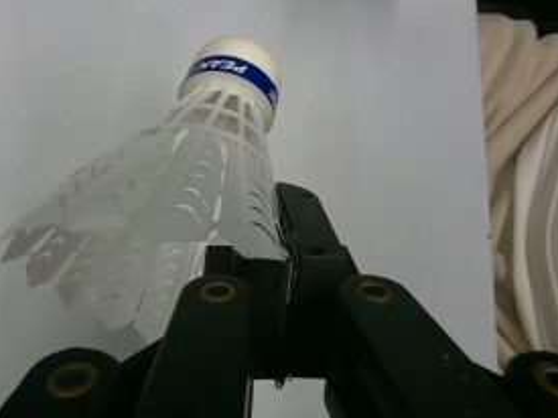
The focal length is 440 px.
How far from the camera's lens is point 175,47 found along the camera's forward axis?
258 millimetres

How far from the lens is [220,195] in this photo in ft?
0.308

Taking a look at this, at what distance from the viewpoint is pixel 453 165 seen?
269mm

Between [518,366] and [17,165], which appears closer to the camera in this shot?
[518,366]

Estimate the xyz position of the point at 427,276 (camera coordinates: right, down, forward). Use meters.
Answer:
(0.081, 0.038, 0.256)

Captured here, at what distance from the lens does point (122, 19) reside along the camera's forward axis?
257 mm

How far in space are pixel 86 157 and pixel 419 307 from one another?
0.217 metres

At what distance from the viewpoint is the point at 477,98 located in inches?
10.98

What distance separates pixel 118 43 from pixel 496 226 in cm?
27.8

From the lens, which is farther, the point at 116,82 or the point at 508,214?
the point at 508,214

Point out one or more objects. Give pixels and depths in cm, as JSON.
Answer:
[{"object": "shuttlecock", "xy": [205, 177], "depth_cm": 9.4}]

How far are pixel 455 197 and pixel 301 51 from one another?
12.5 centimetres

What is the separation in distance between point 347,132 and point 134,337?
16.6 cm

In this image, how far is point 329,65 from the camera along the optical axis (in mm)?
269

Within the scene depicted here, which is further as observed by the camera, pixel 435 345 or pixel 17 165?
pixel 17 165

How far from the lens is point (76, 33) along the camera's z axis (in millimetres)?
251

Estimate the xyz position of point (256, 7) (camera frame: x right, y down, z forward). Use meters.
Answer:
(-0.014, -0.124, 0.270)

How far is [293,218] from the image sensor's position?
10.1cm
